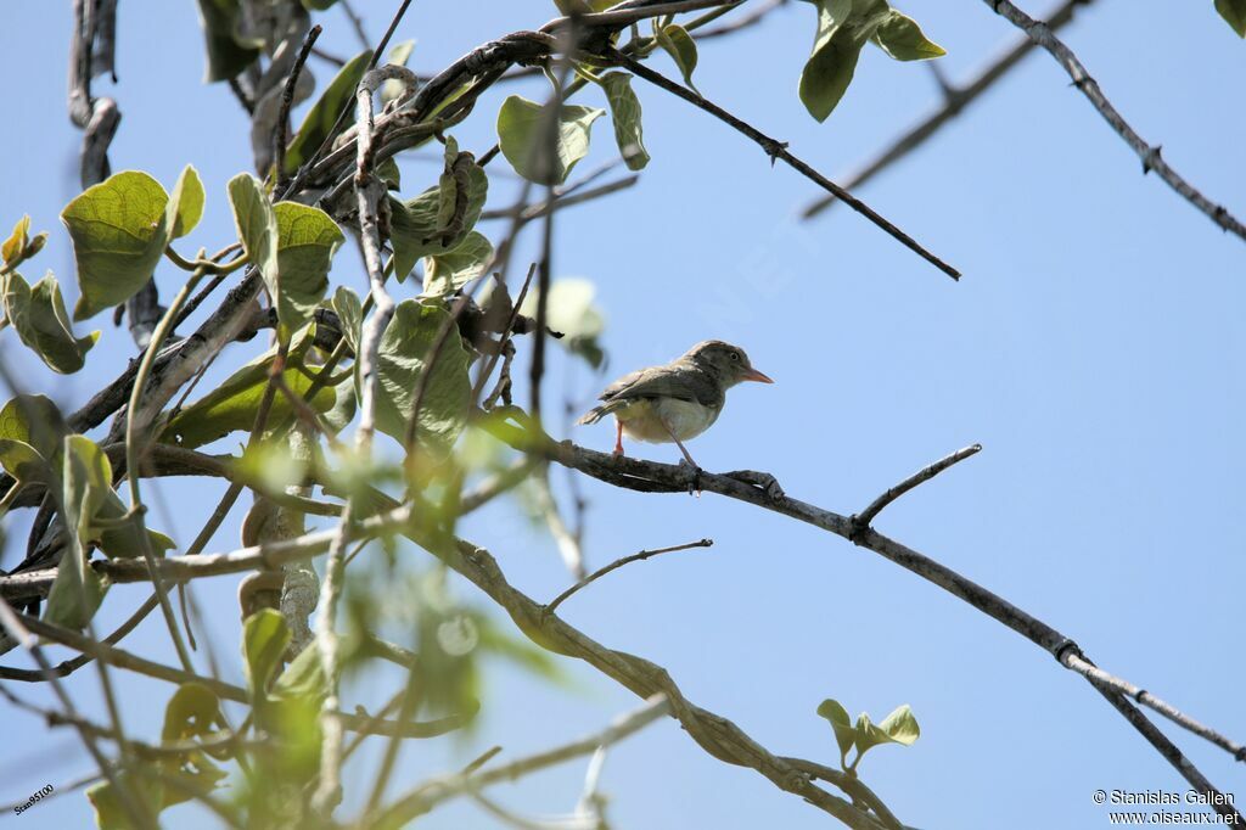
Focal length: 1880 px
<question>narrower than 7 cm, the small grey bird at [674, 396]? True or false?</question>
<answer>true</answer>
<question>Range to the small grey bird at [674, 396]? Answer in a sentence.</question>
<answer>The distance between the lens and the small grey bird at [674, 396] is 97.0 cm.</answer>
